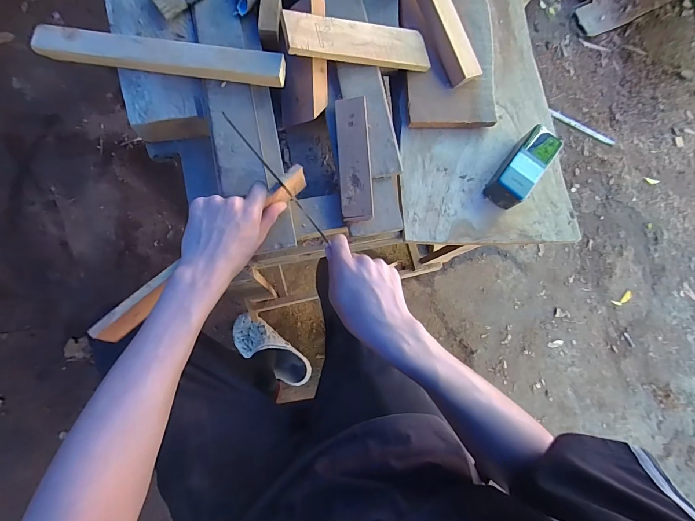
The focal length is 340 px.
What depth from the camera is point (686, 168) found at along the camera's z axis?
53.52 inches

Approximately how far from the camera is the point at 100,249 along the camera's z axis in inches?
43.17

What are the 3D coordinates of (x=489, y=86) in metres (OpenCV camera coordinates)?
(0.242, -0.296, 0.575)

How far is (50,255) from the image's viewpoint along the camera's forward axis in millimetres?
1064

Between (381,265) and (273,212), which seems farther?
(273,212)

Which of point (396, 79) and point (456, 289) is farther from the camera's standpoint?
point (456, 289)

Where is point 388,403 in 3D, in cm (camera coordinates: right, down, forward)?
(6.0, 20.9, 49.3)

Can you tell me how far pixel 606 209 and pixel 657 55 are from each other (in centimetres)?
73.1

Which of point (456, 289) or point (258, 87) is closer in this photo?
point (258, 87)

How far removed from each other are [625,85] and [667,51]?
0.897 ft

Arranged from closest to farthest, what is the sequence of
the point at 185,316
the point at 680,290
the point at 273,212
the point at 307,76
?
the point at 185,316, the point at 273,212, the point at 307,76, the point at 680,290

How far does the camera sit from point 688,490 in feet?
3.761

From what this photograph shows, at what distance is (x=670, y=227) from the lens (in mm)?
1317

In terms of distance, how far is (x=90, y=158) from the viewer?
44.34 inches

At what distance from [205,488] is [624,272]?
1513mm

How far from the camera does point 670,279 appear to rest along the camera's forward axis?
1.286m

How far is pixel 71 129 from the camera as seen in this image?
1131mm

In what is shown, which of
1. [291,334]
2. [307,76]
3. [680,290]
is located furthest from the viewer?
[680,290]

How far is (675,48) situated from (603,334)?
125.1 cm

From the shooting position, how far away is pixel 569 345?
121.5 cm

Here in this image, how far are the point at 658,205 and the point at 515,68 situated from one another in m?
1.178

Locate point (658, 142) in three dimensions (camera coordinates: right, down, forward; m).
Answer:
(1.269, -0.483, 1.378)

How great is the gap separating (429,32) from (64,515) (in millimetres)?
738
